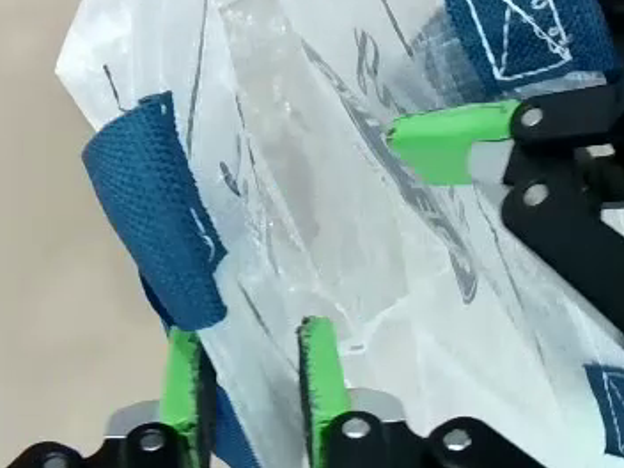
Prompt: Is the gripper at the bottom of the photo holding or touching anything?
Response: Its open fingers are at the edge of the white plastic bag, with a blue strap by the left finger, but it doesn't clearly have a grip on anything.

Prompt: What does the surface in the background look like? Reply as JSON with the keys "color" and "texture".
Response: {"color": "beige", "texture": "plain and smooth-looking"}

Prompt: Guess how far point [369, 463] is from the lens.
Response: about 0.099 m

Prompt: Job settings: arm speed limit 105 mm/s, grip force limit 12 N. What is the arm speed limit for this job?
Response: 105 mm/s

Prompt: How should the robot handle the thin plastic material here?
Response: Grip it gently and avoid tearing it.

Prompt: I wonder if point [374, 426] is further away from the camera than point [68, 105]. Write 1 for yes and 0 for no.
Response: 0

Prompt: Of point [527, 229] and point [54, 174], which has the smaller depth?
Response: point [527, 229]

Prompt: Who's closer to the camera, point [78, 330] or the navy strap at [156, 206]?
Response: the navy strap at [156, 206]

